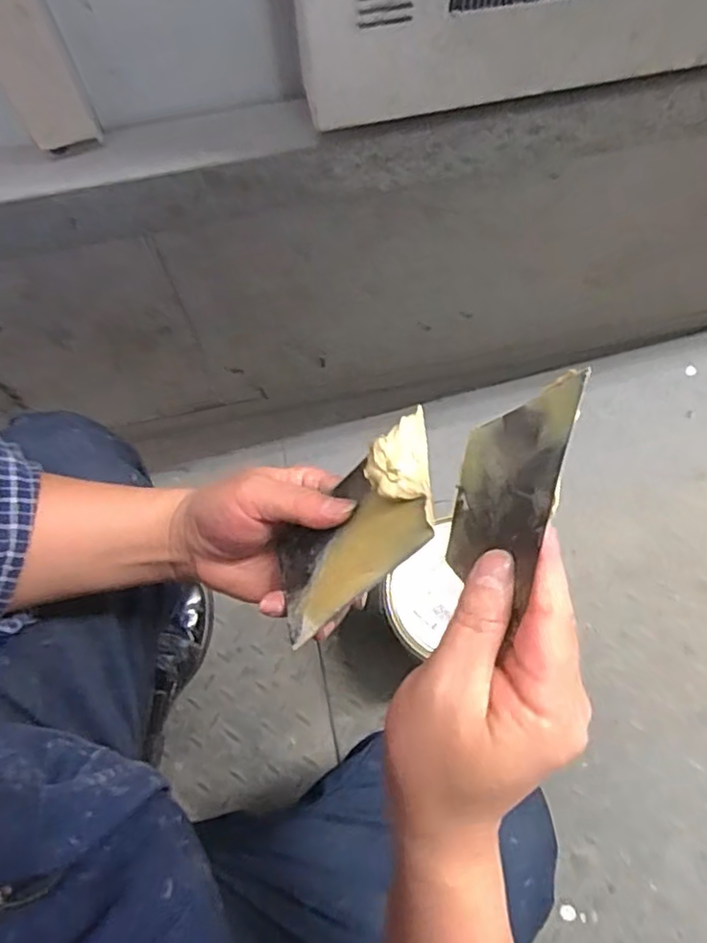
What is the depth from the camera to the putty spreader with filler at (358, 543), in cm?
32.1
